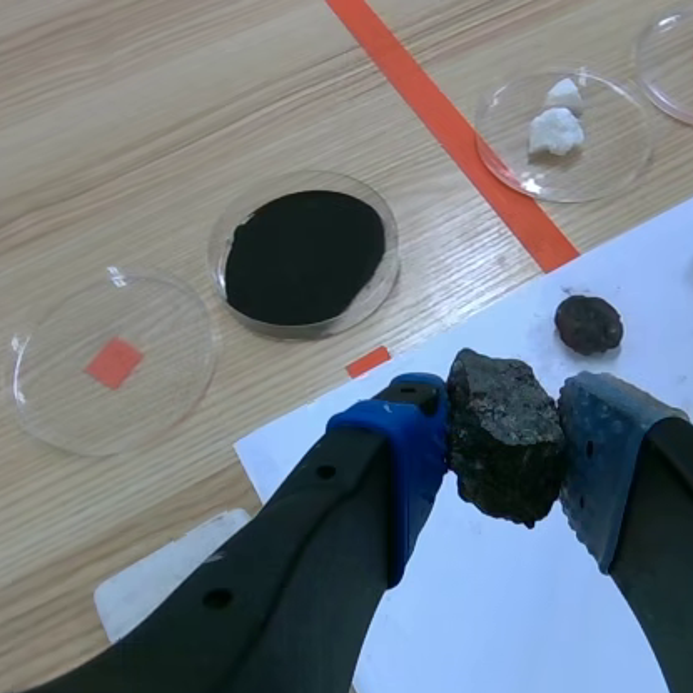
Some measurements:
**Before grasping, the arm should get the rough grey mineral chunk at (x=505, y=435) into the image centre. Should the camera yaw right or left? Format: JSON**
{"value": "right"}

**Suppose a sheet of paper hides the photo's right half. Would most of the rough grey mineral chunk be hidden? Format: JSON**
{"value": "yes"}

